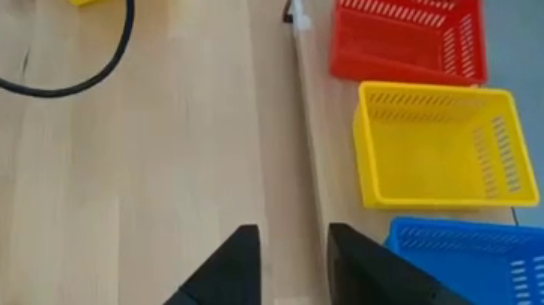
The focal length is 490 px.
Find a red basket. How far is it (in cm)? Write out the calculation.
Pixel: (406, 21)
Opposite edges: (334, 21), (481, 28)
Size in the image = sqrt((481 - 334)^2 + (28 - 21)^2) = 147 px
True size ≈ 14.7 cm
Depth = focal length * true size / size in the image = 490 * 14.7 / 147 = 49.0 cm
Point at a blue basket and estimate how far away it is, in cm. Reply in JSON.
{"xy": [496, 263], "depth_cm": 45.0}
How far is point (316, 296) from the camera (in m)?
0.46
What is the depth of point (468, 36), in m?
0.49
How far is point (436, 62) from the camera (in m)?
0.52
